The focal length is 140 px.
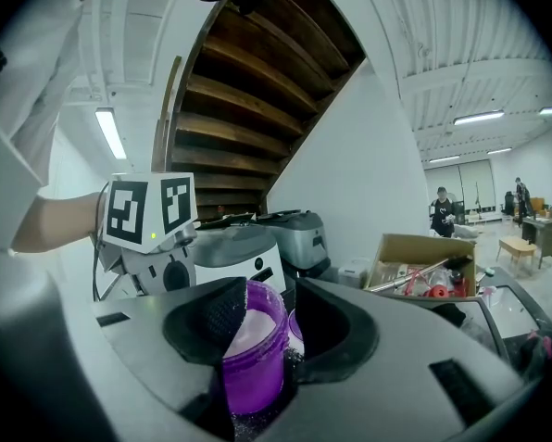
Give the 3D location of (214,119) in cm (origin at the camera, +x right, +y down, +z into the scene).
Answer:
(-48.6, -79.9, 89.2)

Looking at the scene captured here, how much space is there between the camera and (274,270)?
67.5 centimetres

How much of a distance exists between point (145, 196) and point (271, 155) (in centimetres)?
156.2

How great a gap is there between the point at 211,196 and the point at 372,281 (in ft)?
5.532

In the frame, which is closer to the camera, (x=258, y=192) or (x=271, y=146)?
(x=271, y=146)

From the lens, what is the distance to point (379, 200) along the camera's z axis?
1.093 metres

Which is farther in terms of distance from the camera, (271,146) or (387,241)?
(271,146)

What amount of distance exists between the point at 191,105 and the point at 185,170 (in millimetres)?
600

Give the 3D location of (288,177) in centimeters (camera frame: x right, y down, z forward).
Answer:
(15.6, -53.5, 166.5)

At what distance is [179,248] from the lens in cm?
16.5

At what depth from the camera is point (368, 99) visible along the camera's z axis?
0.901 metres

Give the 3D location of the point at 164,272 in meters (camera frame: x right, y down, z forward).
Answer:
(-0.127, 0.062, 0.130)

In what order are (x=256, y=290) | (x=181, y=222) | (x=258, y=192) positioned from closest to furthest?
(x=181, y=222), (x=256, y=290), (x=258, y=192)

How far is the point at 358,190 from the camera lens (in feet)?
3.887

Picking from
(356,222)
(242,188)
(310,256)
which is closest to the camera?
(310,256)

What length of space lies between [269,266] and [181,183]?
584mm

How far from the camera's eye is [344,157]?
1197 mm

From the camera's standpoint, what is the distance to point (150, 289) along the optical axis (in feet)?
0.343

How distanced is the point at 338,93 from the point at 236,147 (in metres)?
1.187

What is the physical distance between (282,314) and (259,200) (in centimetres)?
195.2

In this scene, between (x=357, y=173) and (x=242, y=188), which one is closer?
(x=357, y=173)

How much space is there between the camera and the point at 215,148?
3.681ft

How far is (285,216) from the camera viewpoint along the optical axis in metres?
1.111
